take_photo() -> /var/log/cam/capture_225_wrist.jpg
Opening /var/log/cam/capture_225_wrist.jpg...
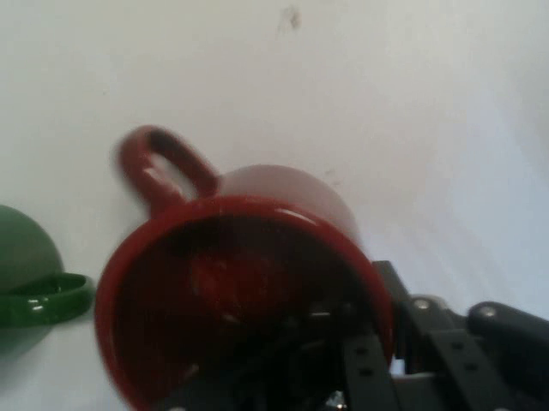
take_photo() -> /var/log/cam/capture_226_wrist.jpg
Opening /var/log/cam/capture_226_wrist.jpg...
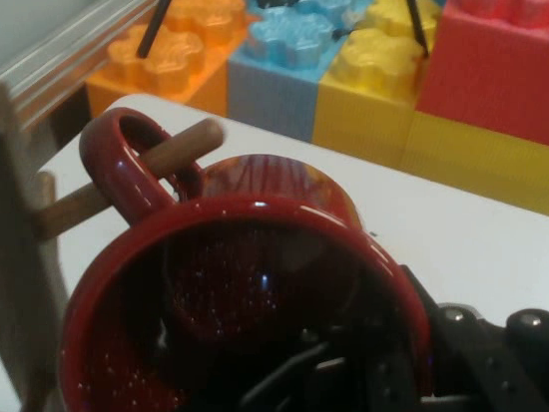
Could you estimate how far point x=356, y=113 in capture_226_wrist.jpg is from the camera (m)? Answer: That's 0.917 m.
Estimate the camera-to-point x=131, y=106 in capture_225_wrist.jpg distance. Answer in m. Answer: Point x=131, y=106 in capture_225_wrist.jpg sits about 0.261 m away.
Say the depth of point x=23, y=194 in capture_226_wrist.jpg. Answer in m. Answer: Depth: 0.168 m.
